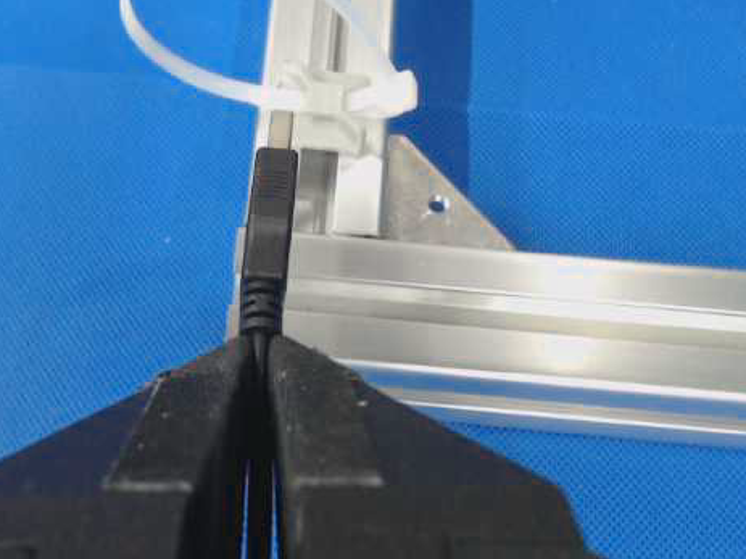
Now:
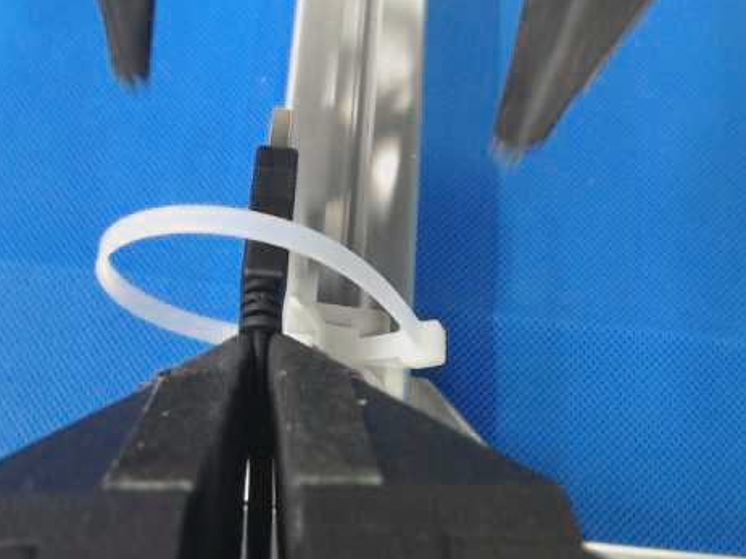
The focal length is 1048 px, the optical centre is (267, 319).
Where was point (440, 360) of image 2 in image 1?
[413, 105]
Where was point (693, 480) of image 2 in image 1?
[641, 237]
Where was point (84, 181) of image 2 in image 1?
[103, 6]
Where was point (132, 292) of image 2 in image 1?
[150, 43]
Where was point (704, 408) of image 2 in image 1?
[652, 179]
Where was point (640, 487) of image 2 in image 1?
[594, 242]
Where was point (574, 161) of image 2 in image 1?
out of view
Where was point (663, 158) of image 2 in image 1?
out of view
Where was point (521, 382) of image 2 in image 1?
[490, 161]
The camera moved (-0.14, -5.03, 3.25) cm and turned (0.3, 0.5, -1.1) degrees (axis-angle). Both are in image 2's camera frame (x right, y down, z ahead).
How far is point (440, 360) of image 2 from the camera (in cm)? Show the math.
Match in image 1: (413, 105)
Lens distortion: small
Corrected for the turn = (413, 105) rotated by (-0.3, -0.5, 1.1) degrees = (408, 114)
Parallax in y = 114 - 360 = -246 px
Pixels from centre = 114 - 319 = -205 px
Depth = (focal length * move down - pixels from centre * move ahead) / parallax = (1048 * (-5.03) - (-205) * 3.25) / (-246) = (-5271.44 - (-666.25)) / (-246) = -4605.19 / (-246) = 18.7 cm
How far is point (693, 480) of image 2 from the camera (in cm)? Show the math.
Match in image 1: (641, 237)
Lens distortion: small
Corrected for the turn = (641, 237) rotated by (-0.3, -0.5, 1.1) degrees = (632, 250)
Parallax in y = 250 - 480 = -230 px
Pixels from centre = 250 - 319 = -69 px
Depth = (focal length * move down - pixels from centre * move ahead) / parallax = (1048 * (-5.03) - (-69) * 3.25) / (-230) = (-5271.44 - (-224.25)) / (-230) = -5047.19 / (-230) = 21.9 cm
